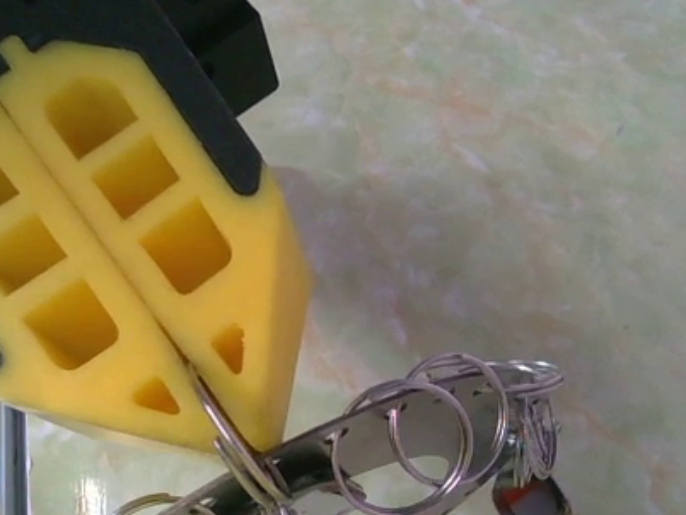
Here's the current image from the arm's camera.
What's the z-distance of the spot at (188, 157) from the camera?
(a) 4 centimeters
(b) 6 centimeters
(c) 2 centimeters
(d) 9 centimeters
(d) 9 centimeters
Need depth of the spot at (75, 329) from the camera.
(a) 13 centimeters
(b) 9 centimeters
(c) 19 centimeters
(b) 9 centimeters
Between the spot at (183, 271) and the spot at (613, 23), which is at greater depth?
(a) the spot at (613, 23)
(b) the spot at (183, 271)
(a) the spot at (613, 23)
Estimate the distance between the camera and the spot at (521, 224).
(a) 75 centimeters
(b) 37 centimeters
(b) 37 centimeters
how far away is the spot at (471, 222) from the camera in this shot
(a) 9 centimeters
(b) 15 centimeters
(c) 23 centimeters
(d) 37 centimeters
(d) 37 centimeters
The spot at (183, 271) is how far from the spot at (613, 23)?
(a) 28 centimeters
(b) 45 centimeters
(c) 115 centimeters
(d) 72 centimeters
(b) 45 centimeters
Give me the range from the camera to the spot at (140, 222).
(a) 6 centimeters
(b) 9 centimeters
(b) 9 centimeters
